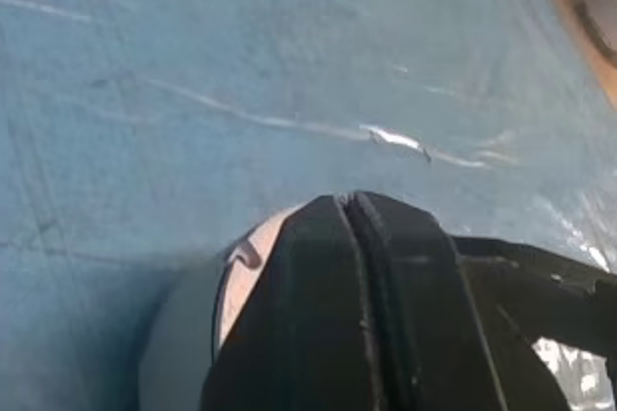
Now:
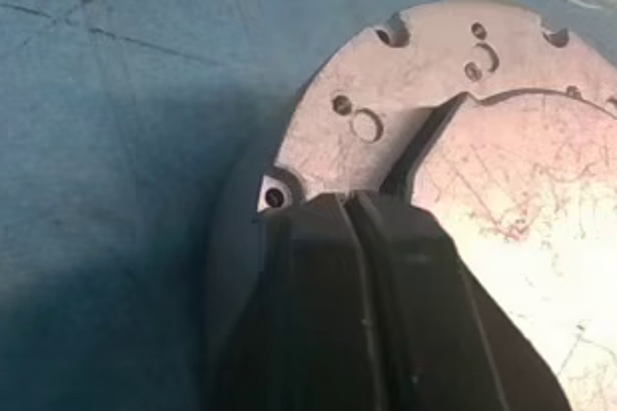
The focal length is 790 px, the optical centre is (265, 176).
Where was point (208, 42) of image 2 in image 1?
[139, 248]
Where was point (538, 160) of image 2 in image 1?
hidden
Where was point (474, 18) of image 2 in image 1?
hidden
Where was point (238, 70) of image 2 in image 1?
[164, 268]
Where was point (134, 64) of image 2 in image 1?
[81, 275]
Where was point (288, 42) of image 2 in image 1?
[204, 238]
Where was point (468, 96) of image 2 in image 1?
hidden
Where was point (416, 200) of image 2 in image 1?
hidden
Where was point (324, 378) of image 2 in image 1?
on the gripper
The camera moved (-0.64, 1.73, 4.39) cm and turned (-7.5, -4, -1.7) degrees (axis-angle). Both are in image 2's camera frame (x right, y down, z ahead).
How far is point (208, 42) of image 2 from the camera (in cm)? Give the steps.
Same point in image 1: (139, 248)
Lens distortion: small
With the camera's turn undone = (139, 248) rotated by (7.5, 4, 1.7) degrees = (195, 141)
Shift in y = 141 - 42 = 99 px
Pixels from centre = 141 - 176 = -35 px
Depth = (focal length * move down - pixels from centre * move ahead) / shift = (790 * 1.73 - (-35) * 4.39) / 99 = (1366.7 - (-153.65)) / 99 = 1520.35 / 99 = 15.4 cm
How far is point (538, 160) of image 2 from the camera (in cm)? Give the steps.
Same point in image 1: hidden, so can't triangulate
Depth by eye ~ 12.2 cm
